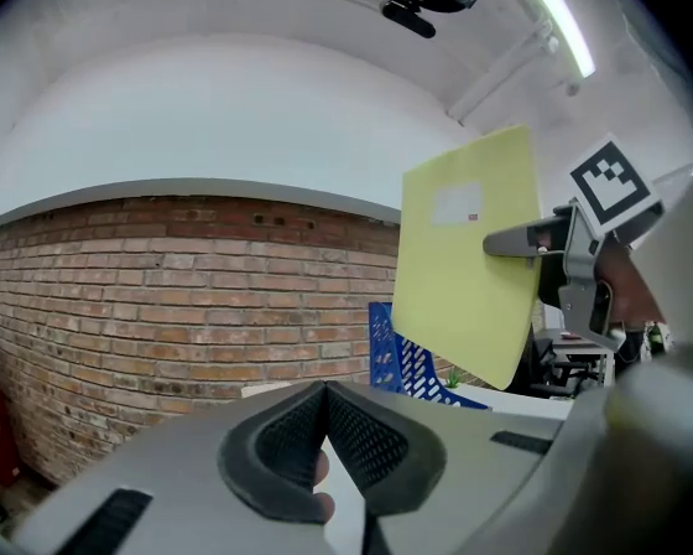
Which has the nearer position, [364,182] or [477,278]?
[477,278]

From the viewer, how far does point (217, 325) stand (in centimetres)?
48.1

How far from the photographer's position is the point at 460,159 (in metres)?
0.235

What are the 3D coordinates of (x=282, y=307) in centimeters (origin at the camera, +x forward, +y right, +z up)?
(57.9, -20.7, -9.8)

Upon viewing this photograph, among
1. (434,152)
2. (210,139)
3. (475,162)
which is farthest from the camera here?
(434,152)

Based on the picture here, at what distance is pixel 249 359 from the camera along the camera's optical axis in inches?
19.59

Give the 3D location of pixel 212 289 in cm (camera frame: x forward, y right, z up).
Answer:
(49.8, -41.8, -3.2)

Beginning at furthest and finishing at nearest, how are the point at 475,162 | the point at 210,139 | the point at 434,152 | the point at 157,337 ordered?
the point at 434,152
the point at 210,139
the point at 157,337
the point at 475,162

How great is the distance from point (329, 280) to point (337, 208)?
0.884 feet

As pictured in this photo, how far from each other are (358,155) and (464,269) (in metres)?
0.666

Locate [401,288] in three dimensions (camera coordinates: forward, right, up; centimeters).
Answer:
(33.6, 10.0, -1.9)

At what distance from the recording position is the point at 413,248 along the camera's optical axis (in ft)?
1.031

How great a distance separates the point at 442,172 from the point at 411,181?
2.71 inches

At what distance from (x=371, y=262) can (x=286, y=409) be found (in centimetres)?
71.6

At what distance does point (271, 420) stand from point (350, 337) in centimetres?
61.9

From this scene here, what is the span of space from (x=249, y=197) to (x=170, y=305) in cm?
43.9

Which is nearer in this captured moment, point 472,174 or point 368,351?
point 472,174

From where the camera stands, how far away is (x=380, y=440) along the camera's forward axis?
0.196 ft

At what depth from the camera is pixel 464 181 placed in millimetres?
233

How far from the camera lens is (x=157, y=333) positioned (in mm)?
393

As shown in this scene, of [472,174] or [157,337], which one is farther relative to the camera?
[157,337]

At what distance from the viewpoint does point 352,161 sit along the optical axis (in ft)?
2.174

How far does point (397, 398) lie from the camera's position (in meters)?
0.083
